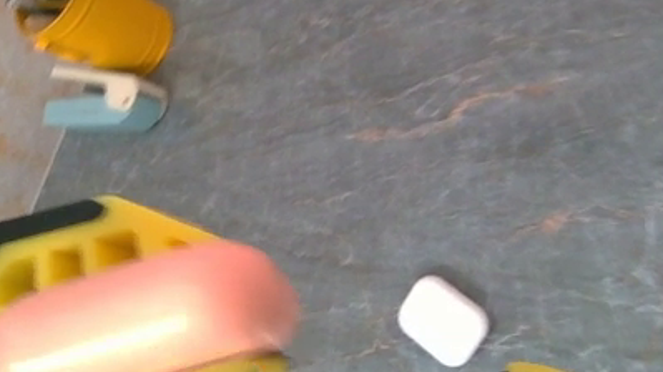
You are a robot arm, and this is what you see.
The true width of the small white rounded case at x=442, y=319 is 58 mm.
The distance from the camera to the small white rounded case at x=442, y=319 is 431 mm.
